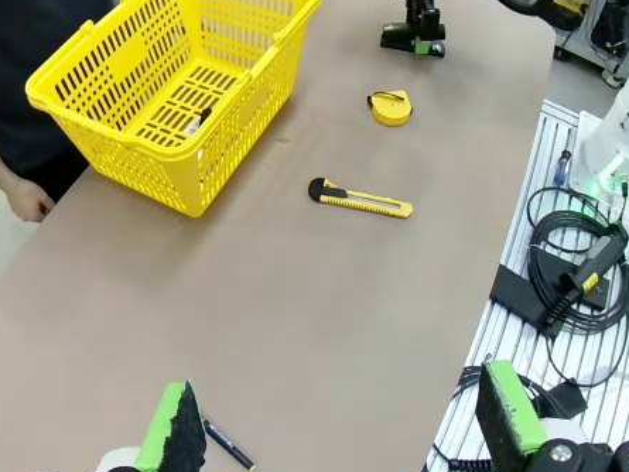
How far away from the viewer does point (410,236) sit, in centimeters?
68.1

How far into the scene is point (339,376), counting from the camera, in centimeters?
58.3

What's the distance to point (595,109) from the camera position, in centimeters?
208.9

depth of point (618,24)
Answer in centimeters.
204.0

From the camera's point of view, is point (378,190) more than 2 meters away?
Nope.

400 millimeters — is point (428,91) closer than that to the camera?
Nope.

